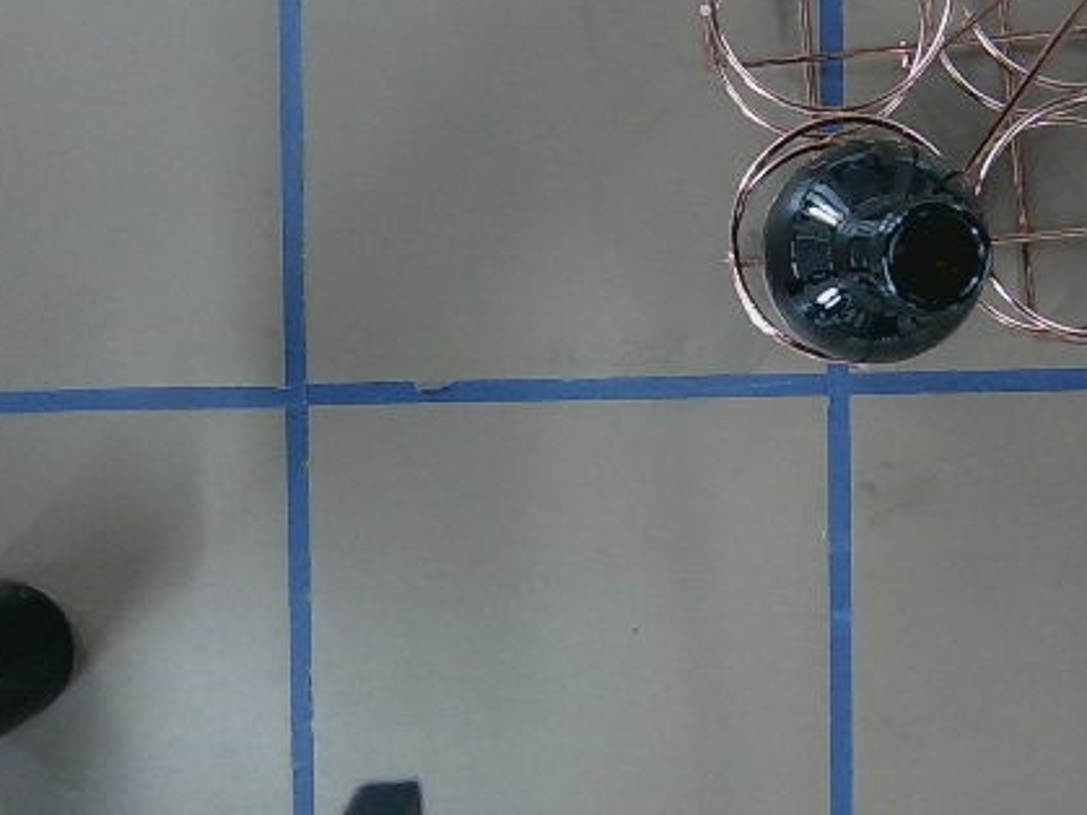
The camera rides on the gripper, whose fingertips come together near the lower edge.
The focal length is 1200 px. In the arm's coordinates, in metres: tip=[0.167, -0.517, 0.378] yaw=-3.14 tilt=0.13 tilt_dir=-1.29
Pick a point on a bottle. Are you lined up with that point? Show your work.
Bottle: at (875, 247)
Spot straight below the gripper: (756, 517)
Error right in the image ≈ 0.028 m
Error up in the image ≈ 0.090 m
Image right, in the arm's axes = (cos(yaw), sin(yaw)) = (cos(-3.14), sin(-3.14)) = (-1.000, -0.002)
Image up, in the arm's axes = (-sin(yaw), cos(yaw)) = (0.002, -1.000)
Move = error right · image right + error up · image up = 0.028 · (-1.000, -0.002) + 0.090 · (0.002, -1.000) = (-0.028, -0.090) m
Target = tip + move = (0.167, -0.517) + (-0.028, -0.090) = (0.139, -0.607) m
Distance to move = √((-0.028)² + (-0.090)²) = 0.094 m
Lined up (within 0.02 m)? 0.094 ≥ 0.02, so no
